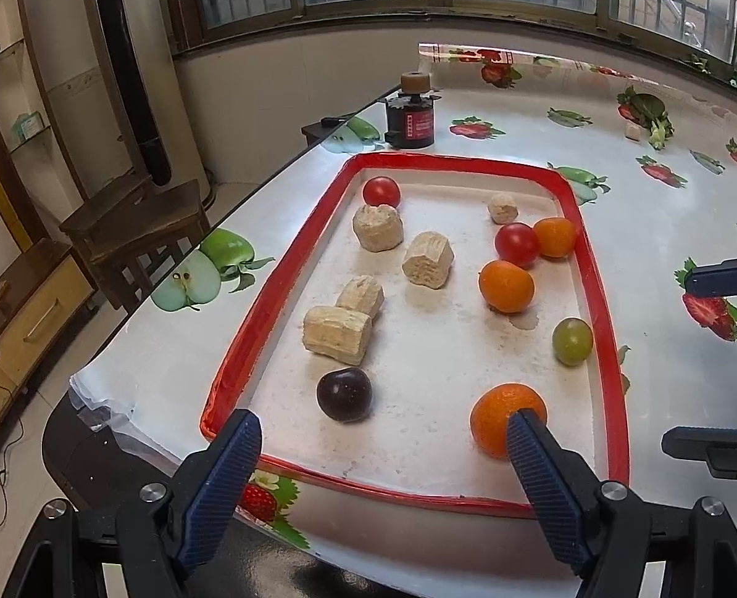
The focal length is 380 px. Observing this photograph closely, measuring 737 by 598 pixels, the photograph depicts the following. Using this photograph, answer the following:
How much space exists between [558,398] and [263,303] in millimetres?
182

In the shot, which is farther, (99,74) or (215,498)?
(99,74)

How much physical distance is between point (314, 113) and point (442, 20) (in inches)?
29.11

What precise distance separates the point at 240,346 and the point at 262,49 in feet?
5.790

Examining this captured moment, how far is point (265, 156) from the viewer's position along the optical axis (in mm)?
1898

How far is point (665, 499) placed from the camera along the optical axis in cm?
13.5

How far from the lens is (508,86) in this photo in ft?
1.948

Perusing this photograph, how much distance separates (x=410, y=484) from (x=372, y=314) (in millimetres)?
104

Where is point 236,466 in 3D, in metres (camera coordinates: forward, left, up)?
(0.092, 0.036, -0.045)

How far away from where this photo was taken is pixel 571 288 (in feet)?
0.810

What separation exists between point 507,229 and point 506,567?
21.5 centimetres

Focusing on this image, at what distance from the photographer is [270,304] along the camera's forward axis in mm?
232

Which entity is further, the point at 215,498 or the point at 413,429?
the point at 413,429

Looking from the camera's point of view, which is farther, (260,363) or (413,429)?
(260,363)

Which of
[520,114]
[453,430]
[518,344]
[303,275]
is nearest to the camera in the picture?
[453,430]

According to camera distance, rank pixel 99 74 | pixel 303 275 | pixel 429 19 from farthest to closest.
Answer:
pixel 99 74
pixel 429 19
pixel 303 275

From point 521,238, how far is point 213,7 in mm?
2220

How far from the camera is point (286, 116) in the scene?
1.673 m

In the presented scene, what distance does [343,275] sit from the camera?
27.5 centimetres

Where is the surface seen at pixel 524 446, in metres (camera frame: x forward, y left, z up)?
(0.099, -0.045, -0.043)

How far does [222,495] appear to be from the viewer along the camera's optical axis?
0.265 feet

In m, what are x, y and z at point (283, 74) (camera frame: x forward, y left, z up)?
(1.506, 0.398, 1.037)

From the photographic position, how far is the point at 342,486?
14.5 centimetres
